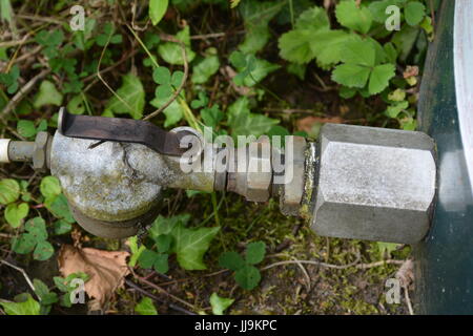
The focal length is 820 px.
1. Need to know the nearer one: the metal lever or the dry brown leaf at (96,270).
the metal lever
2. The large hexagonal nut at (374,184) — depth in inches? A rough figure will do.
15 in
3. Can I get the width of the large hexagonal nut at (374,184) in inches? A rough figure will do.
2 in
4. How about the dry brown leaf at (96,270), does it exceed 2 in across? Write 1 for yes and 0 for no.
0
